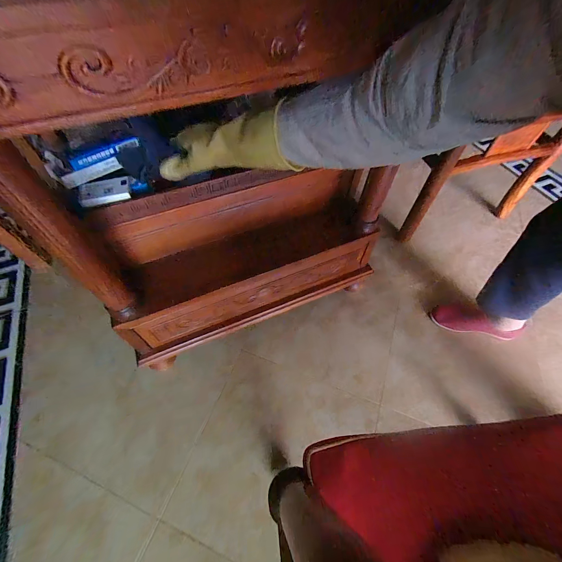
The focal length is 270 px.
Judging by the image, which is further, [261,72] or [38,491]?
[38,491]

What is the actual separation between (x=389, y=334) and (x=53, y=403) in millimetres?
921

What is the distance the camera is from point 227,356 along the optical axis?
779 mm

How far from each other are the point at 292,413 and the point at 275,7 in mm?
722

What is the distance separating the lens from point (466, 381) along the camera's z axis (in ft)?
2.453

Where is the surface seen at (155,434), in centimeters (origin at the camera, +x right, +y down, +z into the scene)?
(-29.6, 36.3, 64.0)

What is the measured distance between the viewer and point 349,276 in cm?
79.3

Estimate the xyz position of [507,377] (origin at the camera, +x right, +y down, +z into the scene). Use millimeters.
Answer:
(629, 268, 753)

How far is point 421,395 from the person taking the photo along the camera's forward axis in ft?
2.368

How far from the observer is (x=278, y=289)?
27.54 inches

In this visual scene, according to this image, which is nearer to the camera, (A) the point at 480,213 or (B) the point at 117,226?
(B) the point at 117,226

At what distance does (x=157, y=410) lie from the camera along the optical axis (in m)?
0.675

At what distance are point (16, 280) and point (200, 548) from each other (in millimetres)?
965

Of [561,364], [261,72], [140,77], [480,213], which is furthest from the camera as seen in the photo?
[480,213]

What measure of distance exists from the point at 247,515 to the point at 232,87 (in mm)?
750

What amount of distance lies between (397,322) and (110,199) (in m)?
0.796

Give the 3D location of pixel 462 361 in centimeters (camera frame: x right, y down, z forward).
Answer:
(52.0, 23.1, 77.7)

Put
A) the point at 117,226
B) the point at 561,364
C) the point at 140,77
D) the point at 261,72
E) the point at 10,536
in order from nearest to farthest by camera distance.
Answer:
the point at 140,77, the point at 261,72, the point at 117,226, the point at 10,536, the point at 561,364

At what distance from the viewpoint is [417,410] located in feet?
2.292

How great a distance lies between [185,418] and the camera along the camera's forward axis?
2.188 feet

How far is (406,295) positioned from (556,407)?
46.0 cm

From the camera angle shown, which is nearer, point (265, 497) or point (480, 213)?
point (265, 497)

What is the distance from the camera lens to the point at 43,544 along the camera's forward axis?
0.584 m
